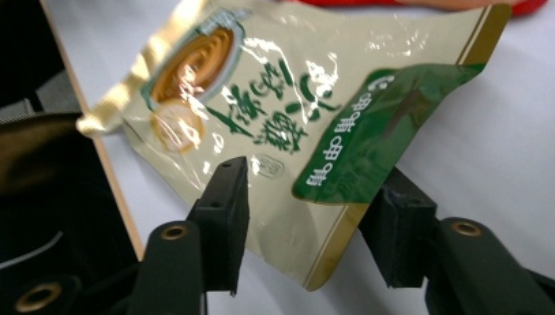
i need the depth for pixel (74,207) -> 10.2 inches
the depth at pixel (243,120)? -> 5.9 inches
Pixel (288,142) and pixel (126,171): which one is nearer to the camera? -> Pixel (288,142)
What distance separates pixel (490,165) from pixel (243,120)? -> 4.2 inches
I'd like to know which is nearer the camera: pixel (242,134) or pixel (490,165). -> Pixel (490,165)
